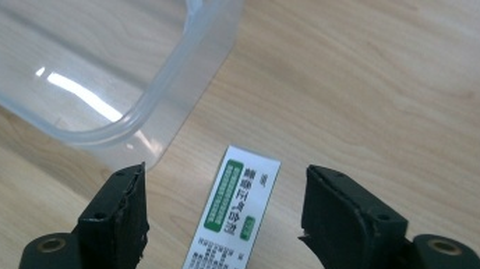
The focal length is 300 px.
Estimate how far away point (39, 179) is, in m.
0.245
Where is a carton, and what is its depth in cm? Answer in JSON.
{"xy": [221, 244], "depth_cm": 14.2}
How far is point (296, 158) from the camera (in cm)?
25.0
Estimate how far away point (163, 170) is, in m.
0.248
